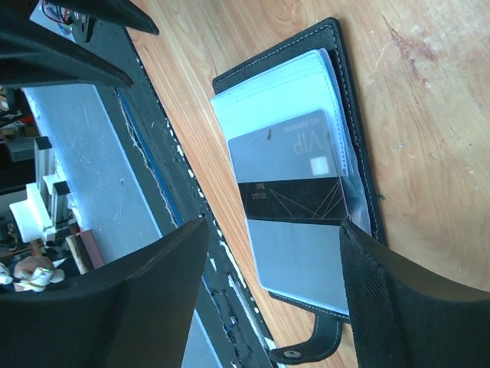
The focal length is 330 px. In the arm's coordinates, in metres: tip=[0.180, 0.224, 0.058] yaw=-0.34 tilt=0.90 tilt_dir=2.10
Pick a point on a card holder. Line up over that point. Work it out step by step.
Card holder: pixel (321, 36)
Where the gripper would land: (317, 204)
Error right in the image ≈ -0.004 m
Error up in the image ≈ 0.081 m
Image right, in the arm's axes = (cos(yaw), sin(yaw)) = (cos(-0.34), sin(-0.34)) = (0.943, -0.333)
Image up, in the arm's axes = (-sin(yaw), cos(yaw)) = (0.333, 0.943)
Move = error right · image right + error up · image up = -0.004 · (0.943, -0.333) + 0.081 · (0.333, 0.943) = (0.023, 0.078) m
Target = tip + move = (0.180, 0.224) + (0.023, 0.078) = (0.203, 0.302) m
Distance to move = √(0.023² + 0.078²) = 0.081 m
Lined up already (within 0.02 m)? 0.081 ≥ 0.02, so no
